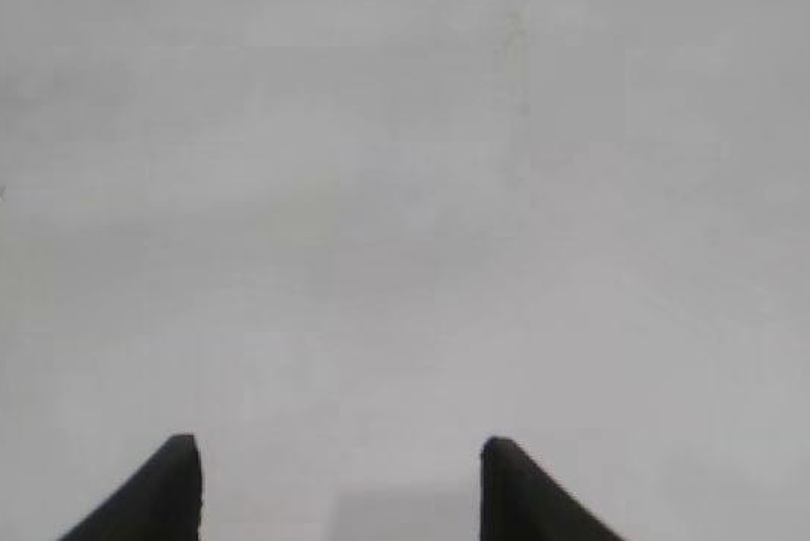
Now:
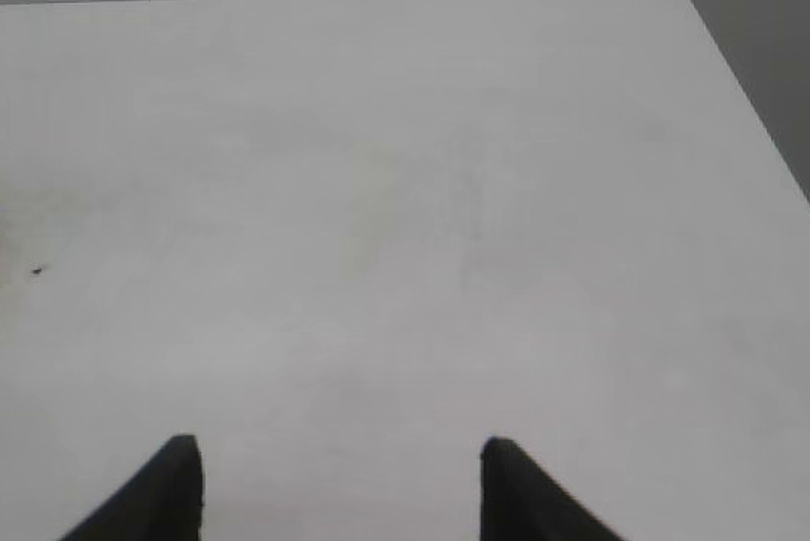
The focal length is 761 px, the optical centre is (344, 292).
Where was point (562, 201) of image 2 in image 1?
[614, 45]
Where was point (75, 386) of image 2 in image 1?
[66, 351]
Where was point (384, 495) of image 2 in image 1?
[422, 463]
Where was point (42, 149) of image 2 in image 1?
out of view
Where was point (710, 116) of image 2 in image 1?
out of view
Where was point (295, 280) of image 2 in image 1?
[295, 190]
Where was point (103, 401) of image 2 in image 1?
[101, 368]
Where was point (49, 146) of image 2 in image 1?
out of view
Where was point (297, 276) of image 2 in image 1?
[296, 183]
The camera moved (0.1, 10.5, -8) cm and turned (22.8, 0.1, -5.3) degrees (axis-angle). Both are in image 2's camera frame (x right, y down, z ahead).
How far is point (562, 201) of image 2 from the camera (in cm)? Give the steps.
Match in image 1: (614, 45)
Lens distortion: small
Without the rotation = (614, 45) rotated by (-22.8, -0.1, 5.3) degrees = (609, 380)
Shift in y = 380 − 201 = 179 px
Pixels from centre = 380 − 292 = 88 px
Depth = (focal length × move down − pixels from centre × move ahead) / shift = (761 × 10.5 − 88 × (-8)) / 179 = (7990.5 − (-704)) / 179 = 8694.5 / 179 = 48.6 cm
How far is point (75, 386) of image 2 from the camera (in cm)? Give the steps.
Match in image 1: (66, 351)
Lens distortion: small
Without the rotation = (66, 351) rotated by (-22.8, -0.1, 5.3) degrees = (13, 652)
Shift in y = 652 − 386 = 266 px
Pixels from centre = 652 − 292 = 360 px
Depth = (focal length × move down − pixels from centre × move ahead) / shift = (761 × 10.5 − 360 × (-8)) / 266 = (7990.5 − (-2880)) / 266 = 10870.5 / 266 = 40.9 cm
